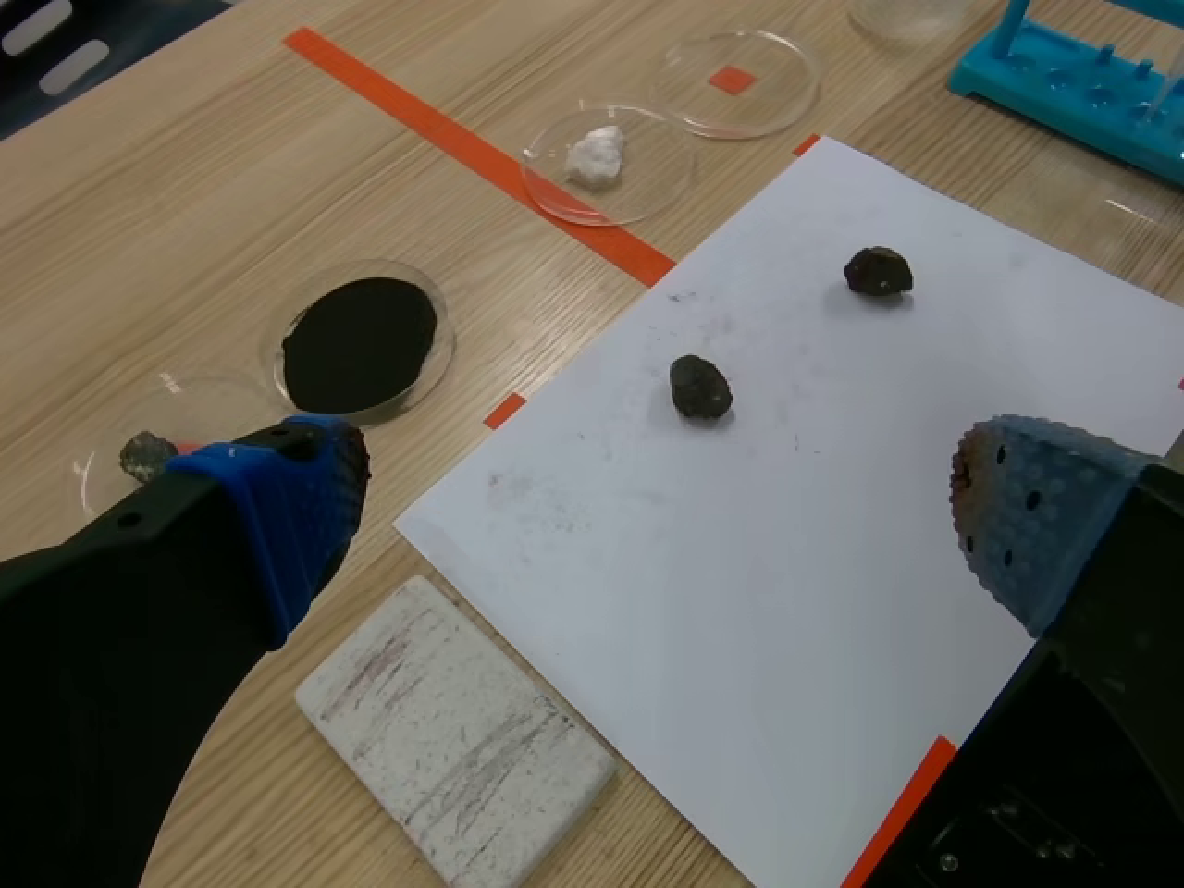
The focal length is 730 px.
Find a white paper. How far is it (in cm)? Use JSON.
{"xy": [746, 592], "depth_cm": 26.8}
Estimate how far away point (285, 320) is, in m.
0.349
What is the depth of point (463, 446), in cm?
30.8
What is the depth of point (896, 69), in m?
0.400
